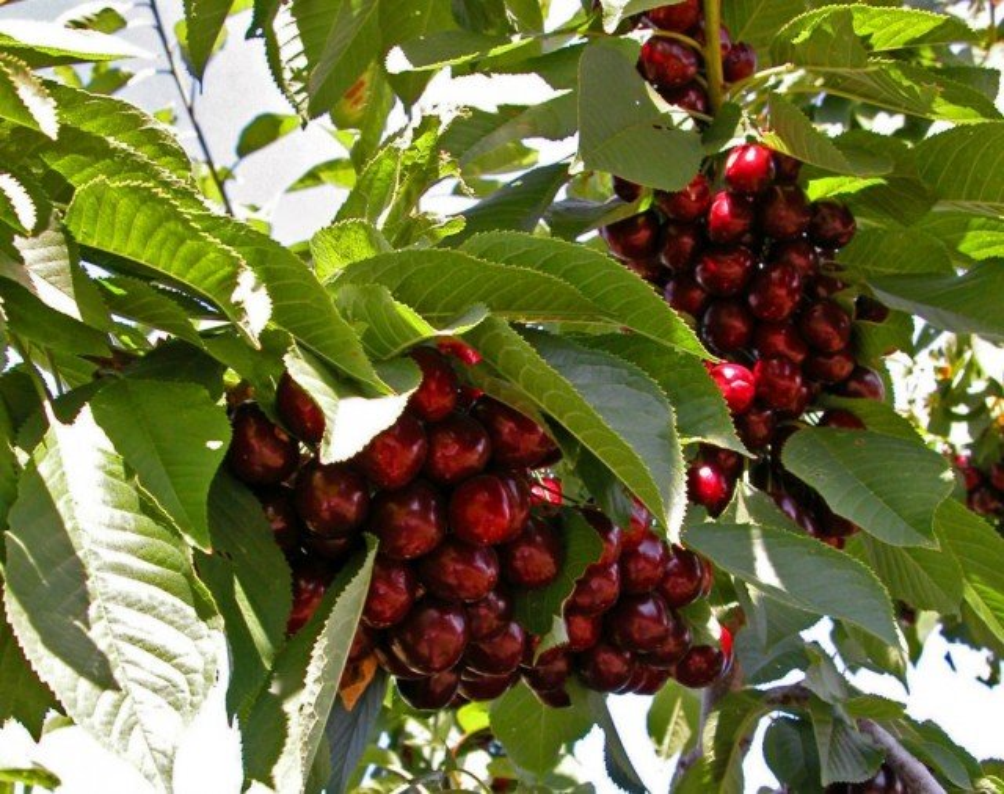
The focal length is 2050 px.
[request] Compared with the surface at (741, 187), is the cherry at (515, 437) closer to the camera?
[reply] Yes
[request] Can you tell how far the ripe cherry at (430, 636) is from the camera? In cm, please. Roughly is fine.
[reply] 62 centimetres
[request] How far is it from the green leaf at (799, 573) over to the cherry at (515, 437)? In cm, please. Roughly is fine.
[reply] 11 centimetres
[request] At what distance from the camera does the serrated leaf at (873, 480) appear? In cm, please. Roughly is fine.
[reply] 75 centimetres
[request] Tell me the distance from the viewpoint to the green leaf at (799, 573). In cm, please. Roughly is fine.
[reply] 66 centimetres
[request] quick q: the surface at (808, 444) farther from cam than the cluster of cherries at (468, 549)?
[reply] Yes
